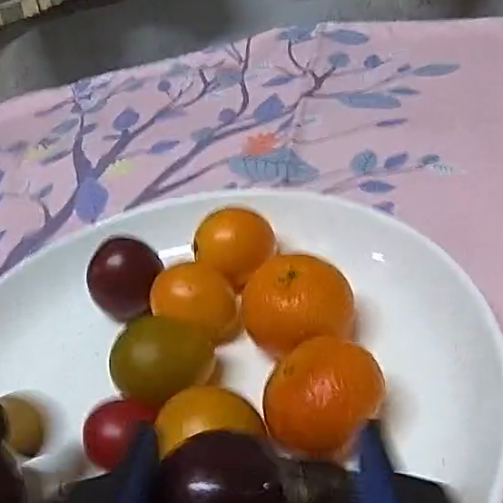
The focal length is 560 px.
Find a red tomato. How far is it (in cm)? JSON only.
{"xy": [112, 422], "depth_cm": 19.3}
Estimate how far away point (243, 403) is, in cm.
18.0
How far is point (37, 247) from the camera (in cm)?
35.7
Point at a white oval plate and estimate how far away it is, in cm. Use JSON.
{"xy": [31, 332], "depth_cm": 27.3}
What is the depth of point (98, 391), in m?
0.243
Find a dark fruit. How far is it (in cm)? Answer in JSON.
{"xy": [122, 271], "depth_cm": 25.7}
